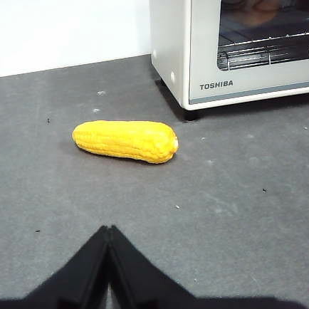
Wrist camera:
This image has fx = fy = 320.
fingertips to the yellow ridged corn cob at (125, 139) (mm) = 242
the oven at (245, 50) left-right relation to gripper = right
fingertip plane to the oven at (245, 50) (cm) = 29.5
